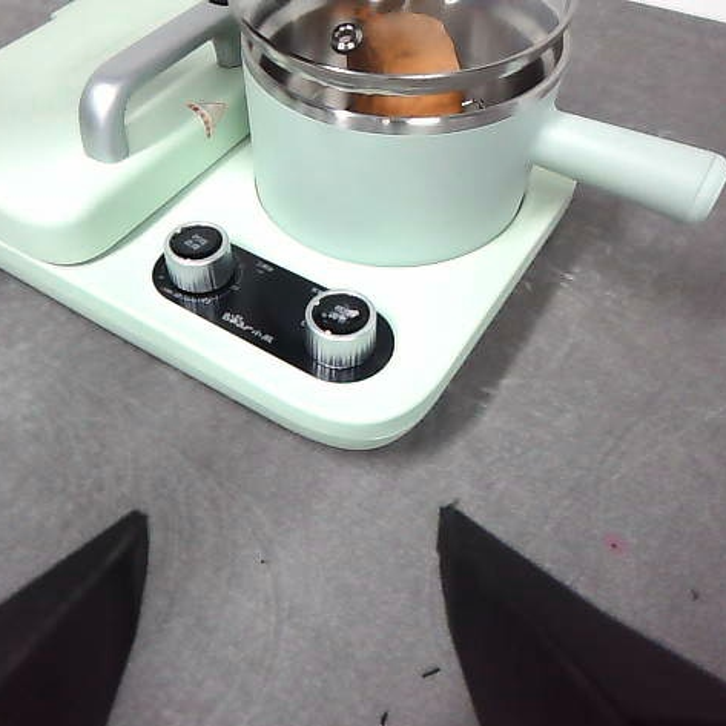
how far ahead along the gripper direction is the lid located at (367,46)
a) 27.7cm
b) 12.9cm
a
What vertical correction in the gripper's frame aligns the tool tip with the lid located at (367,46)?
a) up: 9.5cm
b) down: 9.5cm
a
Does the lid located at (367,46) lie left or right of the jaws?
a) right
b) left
a
